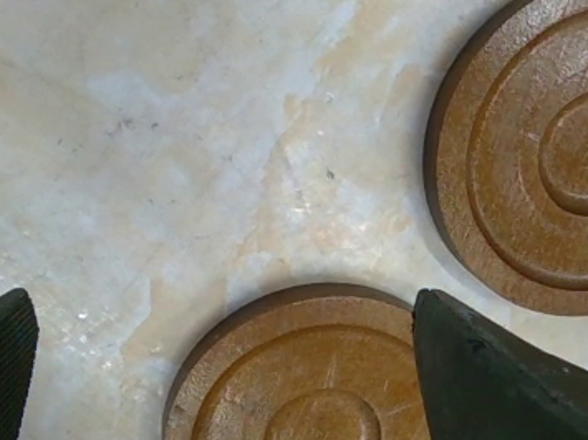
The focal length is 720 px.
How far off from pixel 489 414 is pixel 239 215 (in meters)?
0.128

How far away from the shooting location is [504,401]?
106 mm

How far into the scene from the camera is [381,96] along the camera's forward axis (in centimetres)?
22.6

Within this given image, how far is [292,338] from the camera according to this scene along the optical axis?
232 mm

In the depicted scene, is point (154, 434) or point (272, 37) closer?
point (272, 37)

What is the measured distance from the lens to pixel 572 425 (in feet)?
0.284

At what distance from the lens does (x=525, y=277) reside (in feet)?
0.793

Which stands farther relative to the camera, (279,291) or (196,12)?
(279,291)

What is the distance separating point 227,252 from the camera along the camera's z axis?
22.9 cm

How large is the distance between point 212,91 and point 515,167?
0.321ft

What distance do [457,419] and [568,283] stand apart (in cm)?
13.7

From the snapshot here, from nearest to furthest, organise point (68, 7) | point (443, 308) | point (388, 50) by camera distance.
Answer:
point (443, 308) < point (68, 7) < point (388, 50)

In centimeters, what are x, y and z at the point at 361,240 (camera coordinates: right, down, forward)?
(2.1, 0.7, 23.7)

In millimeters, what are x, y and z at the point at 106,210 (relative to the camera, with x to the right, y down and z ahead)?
(-58, -3, 218)

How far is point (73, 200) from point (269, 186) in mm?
61

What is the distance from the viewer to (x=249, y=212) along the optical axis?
0.227 metres

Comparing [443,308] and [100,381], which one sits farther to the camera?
[100,381]

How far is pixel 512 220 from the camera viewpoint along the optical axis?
9.29 inches

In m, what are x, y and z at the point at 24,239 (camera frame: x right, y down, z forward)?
(-0.084, 0.006, 0.215)

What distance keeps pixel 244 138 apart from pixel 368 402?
9.9cm

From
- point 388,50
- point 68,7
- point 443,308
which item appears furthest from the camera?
point 388,50

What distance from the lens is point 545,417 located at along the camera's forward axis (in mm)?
93
